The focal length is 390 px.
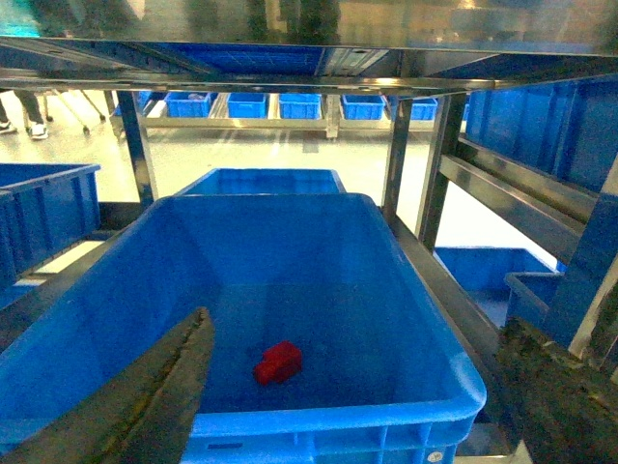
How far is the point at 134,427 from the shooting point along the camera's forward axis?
0.214 feet

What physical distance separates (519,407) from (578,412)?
0.018 metres

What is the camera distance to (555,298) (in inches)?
13.27

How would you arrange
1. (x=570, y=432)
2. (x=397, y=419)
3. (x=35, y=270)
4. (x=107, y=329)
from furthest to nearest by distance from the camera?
1. (x=35, y=270)
2. (x=107, y=329)
3. (x=397, y=419)
4. (x=570, y=432)

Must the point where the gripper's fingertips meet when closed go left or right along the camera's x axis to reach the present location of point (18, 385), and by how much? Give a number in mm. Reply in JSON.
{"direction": "left", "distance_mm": 212}

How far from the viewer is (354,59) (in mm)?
301

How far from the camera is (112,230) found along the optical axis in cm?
104.7

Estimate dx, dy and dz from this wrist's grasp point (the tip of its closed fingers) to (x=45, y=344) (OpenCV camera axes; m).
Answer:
(-0.215, 0.056, 0.196)

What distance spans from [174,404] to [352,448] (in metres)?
0.180

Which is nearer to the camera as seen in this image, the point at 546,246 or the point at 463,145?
the point at 546,246

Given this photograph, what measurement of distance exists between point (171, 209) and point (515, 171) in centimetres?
59.3

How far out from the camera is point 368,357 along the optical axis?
1.634 feet

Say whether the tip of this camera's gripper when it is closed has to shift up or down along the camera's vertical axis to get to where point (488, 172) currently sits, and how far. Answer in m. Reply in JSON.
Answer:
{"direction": "up", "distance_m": 0.165}

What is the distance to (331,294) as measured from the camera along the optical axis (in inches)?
25.10

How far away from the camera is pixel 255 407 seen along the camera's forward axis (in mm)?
427

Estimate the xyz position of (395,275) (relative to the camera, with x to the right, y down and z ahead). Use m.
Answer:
(0.086, 0.035, 0.409)

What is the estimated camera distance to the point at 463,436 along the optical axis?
233 mm

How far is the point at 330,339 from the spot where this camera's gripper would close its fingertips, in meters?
0.448

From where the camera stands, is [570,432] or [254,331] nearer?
[570,432]

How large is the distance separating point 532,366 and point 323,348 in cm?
45.0

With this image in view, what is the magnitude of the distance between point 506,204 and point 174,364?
685 mm

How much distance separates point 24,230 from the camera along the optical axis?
0.760 m

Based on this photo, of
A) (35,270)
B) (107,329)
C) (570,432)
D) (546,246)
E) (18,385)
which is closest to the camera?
(570,432)

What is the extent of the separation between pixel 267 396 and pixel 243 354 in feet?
0.277

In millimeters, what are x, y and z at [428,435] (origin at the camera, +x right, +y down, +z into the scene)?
(67, 114, 226)

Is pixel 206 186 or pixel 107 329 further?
pixel 206 186

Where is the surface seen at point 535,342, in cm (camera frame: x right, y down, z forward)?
(5.0, 2.3, 8.7)
